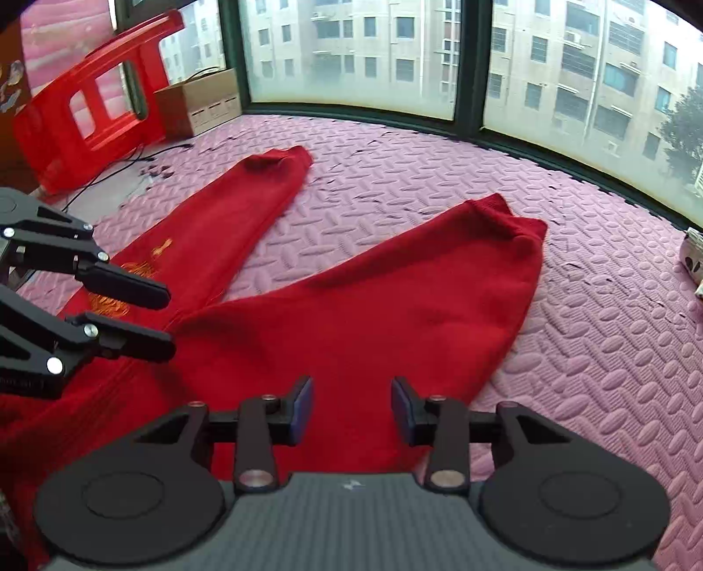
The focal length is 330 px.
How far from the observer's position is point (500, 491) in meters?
0.048

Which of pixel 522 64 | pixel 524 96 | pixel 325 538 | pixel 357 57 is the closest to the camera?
pixel 325 538

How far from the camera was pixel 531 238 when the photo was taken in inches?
9.54

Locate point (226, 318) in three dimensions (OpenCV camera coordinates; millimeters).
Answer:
(-80, 9, 200)

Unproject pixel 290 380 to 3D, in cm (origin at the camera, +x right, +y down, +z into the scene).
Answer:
(-3.5, 4.5, 18.7)

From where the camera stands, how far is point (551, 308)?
0.760ft

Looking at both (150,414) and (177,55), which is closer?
(150,414)

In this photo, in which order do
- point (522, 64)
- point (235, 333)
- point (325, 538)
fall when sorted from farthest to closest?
point (522, 64) → point (235, 333) → point (325, 538)

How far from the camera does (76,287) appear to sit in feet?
0.890

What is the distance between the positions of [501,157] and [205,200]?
44.3 cm

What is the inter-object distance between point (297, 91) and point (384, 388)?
2.516 ft

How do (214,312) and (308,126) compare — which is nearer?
(214,312)

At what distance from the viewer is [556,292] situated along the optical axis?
0.802 feet

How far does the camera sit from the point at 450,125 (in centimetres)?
54.0

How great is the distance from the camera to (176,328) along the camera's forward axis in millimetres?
194

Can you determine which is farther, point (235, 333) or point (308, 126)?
point (308, 126)

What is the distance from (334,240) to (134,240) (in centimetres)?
22.1

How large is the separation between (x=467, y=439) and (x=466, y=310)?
0.522ft

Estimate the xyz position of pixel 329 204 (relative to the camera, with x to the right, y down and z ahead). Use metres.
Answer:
(-0.023, -0.110, 0.348)

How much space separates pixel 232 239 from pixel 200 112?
583mm

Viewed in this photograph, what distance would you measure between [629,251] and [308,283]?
1.250 ft

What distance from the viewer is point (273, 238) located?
304mm

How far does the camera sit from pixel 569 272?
0.262 metres
